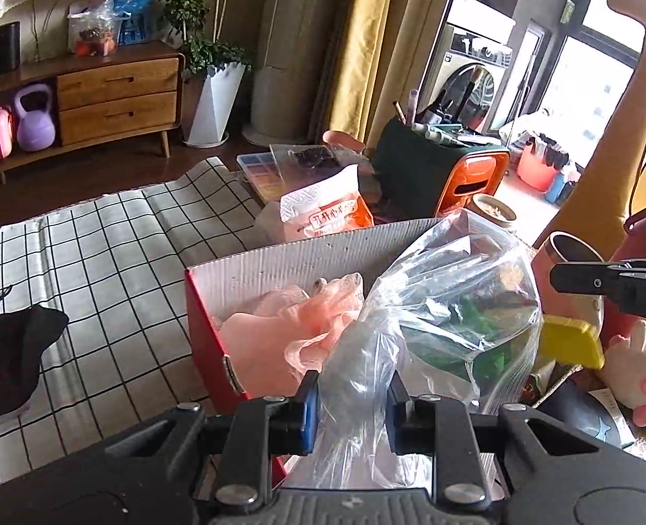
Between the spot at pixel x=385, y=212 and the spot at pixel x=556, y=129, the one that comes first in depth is the spot at pixel x=385, y=212.
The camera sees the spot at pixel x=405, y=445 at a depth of nine centimetres.
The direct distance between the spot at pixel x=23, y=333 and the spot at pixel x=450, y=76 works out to one hundred ninety-six centimetres.
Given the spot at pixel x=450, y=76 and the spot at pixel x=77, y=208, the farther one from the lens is the spot at pixel x=450, y=76.
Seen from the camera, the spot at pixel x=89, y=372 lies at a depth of thirty centimetres.
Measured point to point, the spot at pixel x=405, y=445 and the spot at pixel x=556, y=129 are three hundred four centimetres apart.
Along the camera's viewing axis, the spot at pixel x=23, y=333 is twenty-six centimetres out.
